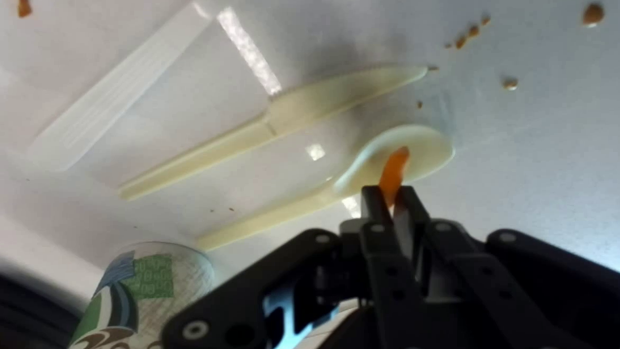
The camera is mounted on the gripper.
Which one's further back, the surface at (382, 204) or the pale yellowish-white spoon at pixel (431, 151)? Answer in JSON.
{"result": "pale yellowish-white spoon at pixel (431, 151)"}
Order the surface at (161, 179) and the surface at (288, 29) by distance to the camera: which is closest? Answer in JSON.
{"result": "surface at (288, 29)"}
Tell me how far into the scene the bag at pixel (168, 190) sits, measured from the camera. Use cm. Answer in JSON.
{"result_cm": null}
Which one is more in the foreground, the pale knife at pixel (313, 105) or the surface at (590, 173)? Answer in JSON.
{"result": "pale knife at pixel (313, 105)"}
